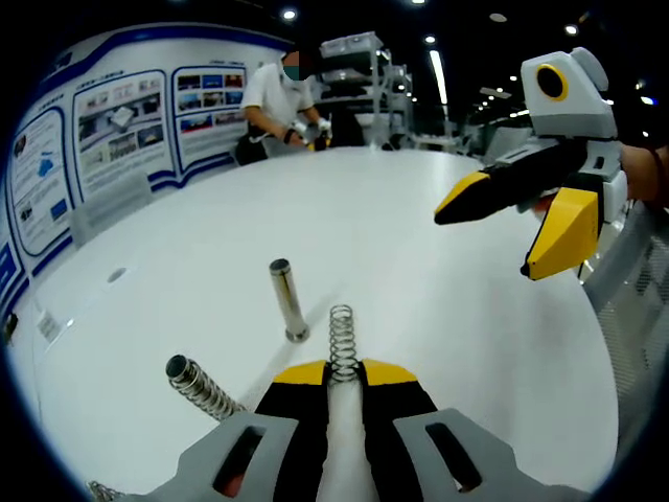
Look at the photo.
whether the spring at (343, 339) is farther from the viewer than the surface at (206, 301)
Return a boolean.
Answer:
false
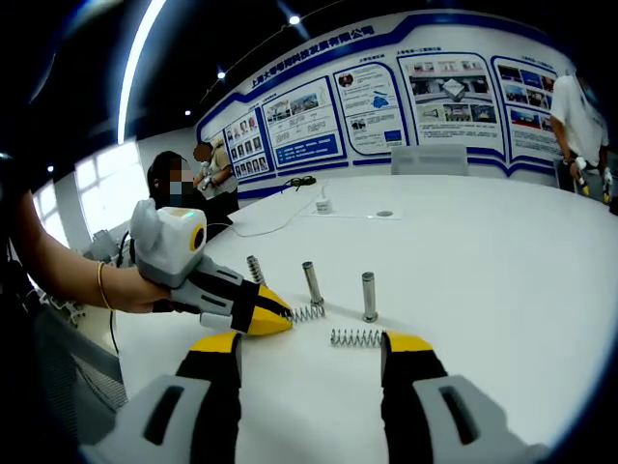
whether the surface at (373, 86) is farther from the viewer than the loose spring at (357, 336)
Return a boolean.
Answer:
true
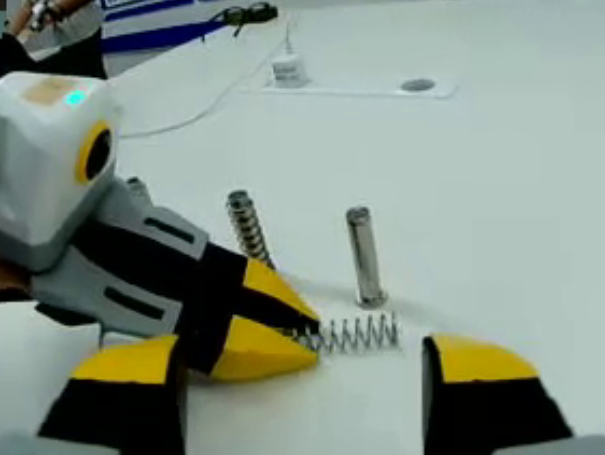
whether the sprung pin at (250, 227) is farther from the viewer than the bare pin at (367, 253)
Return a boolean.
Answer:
true
